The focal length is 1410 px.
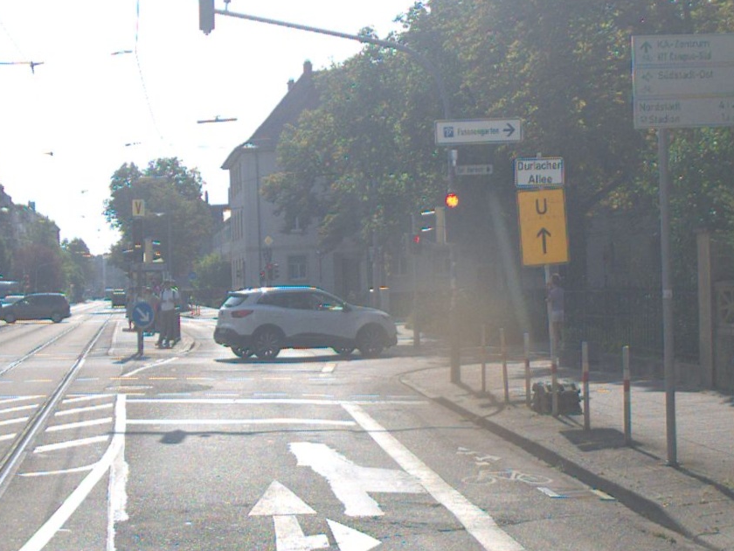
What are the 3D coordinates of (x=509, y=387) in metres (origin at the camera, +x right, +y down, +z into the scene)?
(2.20, 1.64, 21.89)

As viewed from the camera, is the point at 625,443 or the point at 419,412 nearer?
the point at 625,443

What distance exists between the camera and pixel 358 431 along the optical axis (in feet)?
53.3

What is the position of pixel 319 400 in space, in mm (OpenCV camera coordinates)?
(-698, 1729, 20554)

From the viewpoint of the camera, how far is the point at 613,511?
10.7 metres

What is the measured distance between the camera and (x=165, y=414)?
714 inches

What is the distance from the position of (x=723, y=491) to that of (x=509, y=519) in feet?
5.50

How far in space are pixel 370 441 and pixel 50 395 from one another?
7.81 m

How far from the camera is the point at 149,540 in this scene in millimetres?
9049

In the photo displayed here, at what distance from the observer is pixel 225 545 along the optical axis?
8.87 meters

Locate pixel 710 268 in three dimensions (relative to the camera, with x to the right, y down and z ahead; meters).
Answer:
(4.59, -0.08, 19.12)

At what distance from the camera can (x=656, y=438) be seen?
1391cm

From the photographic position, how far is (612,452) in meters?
13.2

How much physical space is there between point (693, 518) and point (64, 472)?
5403 millimetres

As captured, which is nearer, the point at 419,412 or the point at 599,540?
the point at 599,540

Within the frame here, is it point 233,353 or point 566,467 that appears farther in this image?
point 233,353

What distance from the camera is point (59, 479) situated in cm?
1164

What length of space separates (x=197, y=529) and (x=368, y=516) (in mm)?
1298

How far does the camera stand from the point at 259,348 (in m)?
32.7

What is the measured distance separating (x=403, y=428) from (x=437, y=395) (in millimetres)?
4689

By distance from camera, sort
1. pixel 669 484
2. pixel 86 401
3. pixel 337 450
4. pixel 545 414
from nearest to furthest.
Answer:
pixel 669 484 < pixel 337 450 < pixel 545 414 < pixel 86 401

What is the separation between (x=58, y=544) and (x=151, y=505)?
1.82 meters

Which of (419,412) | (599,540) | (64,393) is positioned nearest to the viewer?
(599,540)
